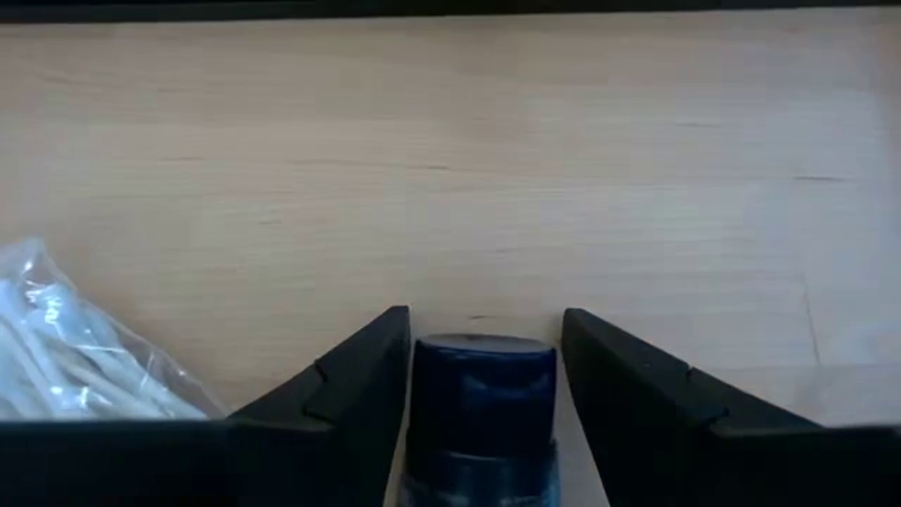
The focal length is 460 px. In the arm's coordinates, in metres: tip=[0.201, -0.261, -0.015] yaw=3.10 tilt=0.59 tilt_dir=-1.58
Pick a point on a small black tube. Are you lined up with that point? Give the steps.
Small black tube: at (483, 409)
Where the gripper would land: (492, 329)
Gap right in the image ≈ -0.003 m
Gap up in the image ≈ -0.016 m
Image right, in the arm's axes = (cos(yaw), sin(yaw)) = (cos(3.10), sin(3.10)) = (-0.999, 0.042)
Image up, in the arm's axes = (-sin(yaw), cos(yaw)) = (-0.042, -0.999)
Move = gap right × image right + gap up × image up = -0.003 × (-0.999, 0.042) + (-0.016) × (-0.042, -0.999) = (0.004, 0.016) m
Goal = tip + move = (0.201, -0.261) + (0.004, 0.016) = (0.205, -0.245) m
Length of the move = √(0.004² + 0.016²) = 0.016 m
Lined up (within 0.02 m)? 0.016 < 0.02, so yes
